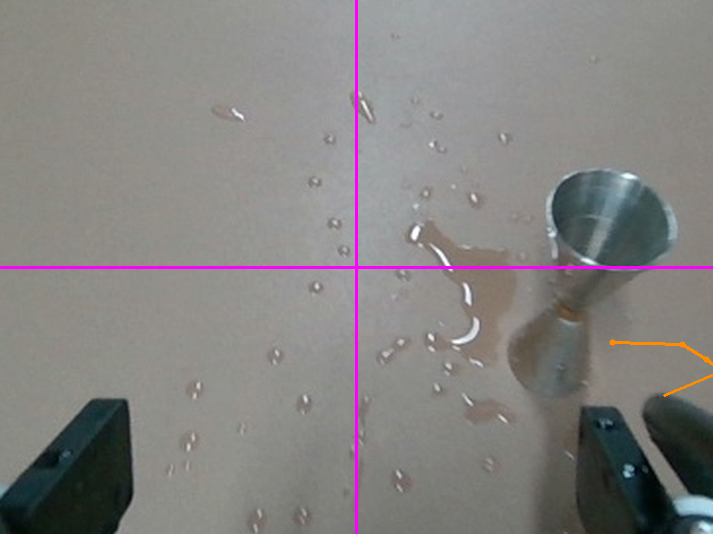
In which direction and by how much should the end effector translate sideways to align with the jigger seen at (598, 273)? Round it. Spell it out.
Eight centimetres to the right.
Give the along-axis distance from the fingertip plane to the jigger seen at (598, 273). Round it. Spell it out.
Eleven centimetres.
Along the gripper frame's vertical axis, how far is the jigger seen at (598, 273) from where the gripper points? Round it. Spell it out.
One centimetre up.
